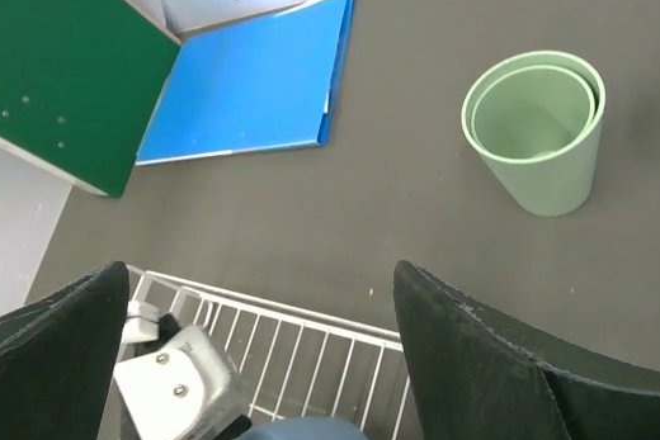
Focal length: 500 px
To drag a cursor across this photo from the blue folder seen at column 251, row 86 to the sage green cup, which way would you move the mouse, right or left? Right.
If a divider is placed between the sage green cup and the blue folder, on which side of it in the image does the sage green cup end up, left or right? Right.
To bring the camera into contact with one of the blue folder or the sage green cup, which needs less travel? The sage green cup.
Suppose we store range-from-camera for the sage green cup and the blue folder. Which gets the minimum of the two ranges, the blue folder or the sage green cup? The sage green cup.
